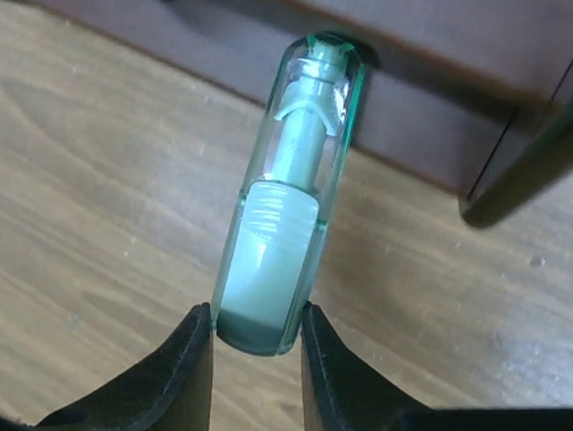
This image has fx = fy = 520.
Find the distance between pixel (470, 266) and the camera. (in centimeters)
17.8 cm

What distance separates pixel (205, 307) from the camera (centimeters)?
14.1 cm

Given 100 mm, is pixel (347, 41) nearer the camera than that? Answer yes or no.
no

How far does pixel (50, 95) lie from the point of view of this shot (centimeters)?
21.4 cm

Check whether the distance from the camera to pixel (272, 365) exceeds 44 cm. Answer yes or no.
no

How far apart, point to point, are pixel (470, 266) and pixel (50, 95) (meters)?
0.177 m

